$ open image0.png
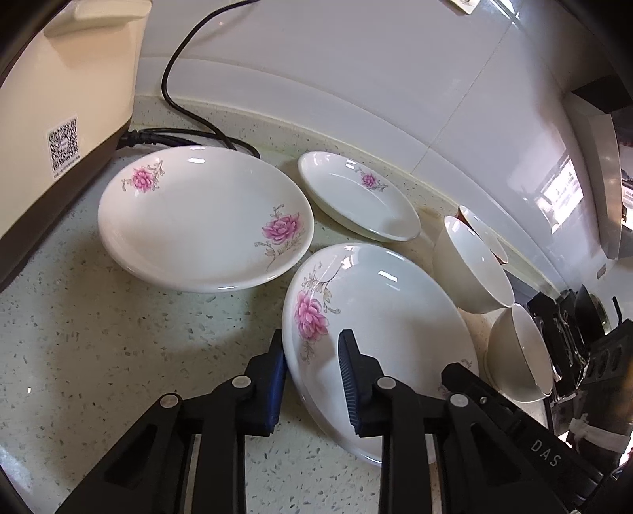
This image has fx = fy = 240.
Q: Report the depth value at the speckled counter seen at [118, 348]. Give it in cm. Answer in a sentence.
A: I'd estimate 8.9cm.
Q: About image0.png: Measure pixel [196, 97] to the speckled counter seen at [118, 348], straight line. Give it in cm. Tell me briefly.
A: approx 28.6cm
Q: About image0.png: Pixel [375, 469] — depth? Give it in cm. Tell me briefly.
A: Approximately 10.0cm.
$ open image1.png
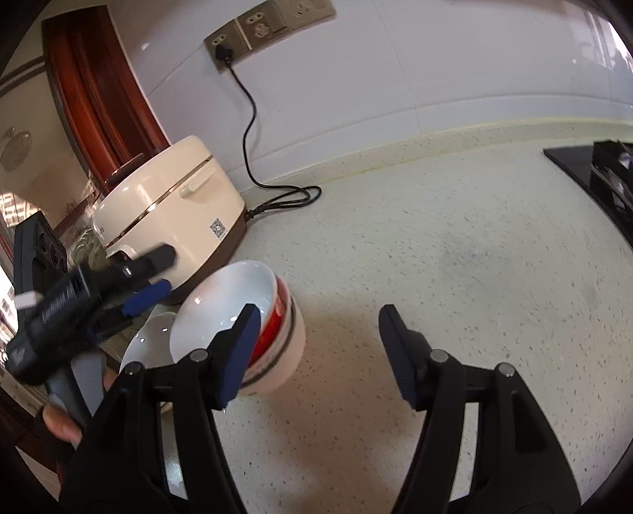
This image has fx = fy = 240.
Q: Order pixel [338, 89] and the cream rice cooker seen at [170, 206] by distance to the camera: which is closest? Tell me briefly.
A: The cream rice cooker seen at [170, 206], I think.
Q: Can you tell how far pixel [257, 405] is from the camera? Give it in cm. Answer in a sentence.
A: It's 17.2cm away.
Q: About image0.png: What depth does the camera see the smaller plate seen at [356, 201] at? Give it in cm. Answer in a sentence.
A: It's roughly 26.8cm from the lens.
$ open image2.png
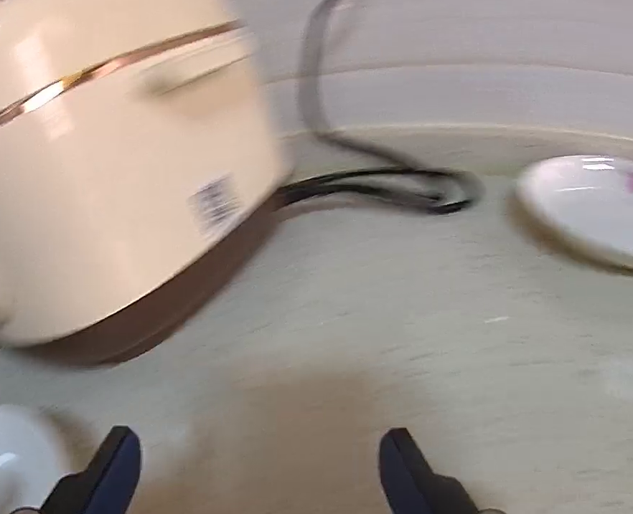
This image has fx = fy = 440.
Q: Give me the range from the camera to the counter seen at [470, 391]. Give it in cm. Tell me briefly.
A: Estimated at 18.3cm.
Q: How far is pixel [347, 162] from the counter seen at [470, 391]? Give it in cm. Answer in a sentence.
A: I get 29.2cm.
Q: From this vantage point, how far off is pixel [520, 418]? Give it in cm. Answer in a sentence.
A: It's roughly 16.2cm from the lens.
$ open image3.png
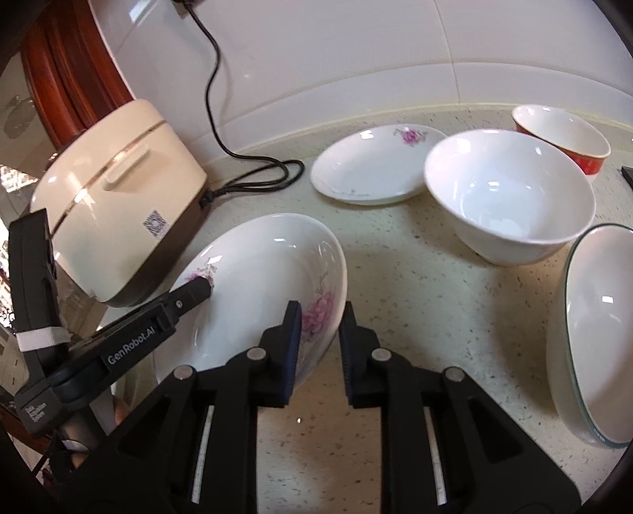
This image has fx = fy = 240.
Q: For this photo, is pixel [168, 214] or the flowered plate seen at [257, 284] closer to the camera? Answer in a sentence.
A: The flowered plate seen at [257, 284] is closer.
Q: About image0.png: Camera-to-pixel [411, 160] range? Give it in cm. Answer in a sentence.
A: I'd estimate 31.0cm.
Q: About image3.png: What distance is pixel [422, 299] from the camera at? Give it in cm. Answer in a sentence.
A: Its depth is about 14.4cm.
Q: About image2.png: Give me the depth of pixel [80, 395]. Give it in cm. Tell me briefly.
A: About 23.6cm from the camera.
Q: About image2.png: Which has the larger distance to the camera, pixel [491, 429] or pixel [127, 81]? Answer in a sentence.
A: It's pixel [127, 81].
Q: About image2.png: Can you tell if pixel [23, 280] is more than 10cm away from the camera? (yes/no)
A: Yes
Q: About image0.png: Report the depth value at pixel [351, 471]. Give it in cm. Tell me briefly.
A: Depth: 9.6cm.
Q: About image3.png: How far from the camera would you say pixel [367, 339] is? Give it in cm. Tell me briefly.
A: Somewhere near 8.8cm.
